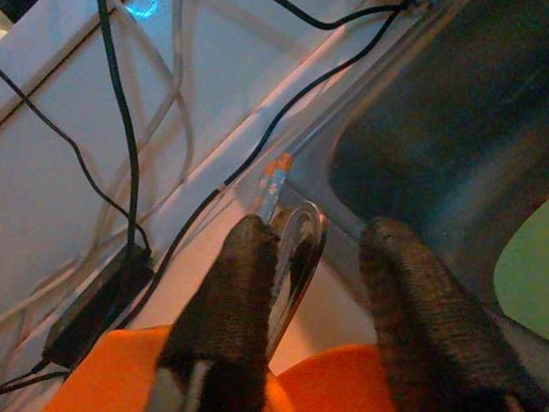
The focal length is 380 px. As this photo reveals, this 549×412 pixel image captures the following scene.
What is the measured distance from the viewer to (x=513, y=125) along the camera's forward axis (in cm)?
38.5

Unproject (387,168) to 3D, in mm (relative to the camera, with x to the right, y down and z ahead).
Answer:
(107, -35, 358)

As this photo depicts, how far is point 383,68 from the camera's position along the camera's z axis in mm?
371

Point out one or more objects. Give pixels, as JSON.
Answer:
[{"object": "shiny metal spoon", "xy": [298, 256]}]

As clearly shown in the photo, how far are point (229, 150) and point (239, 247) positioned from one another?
0.36 m

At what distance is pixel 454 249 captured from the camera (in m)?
0.36

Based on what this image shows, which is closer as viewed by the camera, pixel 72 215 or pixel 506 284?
pixel 506 284

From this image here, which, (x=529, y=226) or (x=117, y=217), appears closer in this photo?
(x=529, y=226)

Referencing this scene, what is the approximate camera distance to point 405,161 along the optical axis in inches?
14.55

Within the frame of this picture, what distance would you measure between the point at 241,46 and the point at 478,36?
0.769ft

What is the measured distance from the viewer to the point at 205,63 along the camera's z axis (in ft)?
1.29

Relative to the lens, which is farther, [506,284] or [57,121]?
[57,121]

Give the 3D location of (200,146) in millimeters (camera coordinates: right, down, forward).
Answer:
(-82, -66, 427)

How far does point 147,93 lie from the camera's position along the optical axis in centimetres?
38.2

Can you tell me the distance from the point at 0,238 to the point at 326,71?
0.38 meters

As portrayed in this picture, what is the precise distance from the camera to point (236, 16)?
0.38m

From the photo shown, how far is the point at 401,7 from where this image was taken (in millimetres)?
409

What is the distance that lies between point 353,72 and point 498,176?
184mm
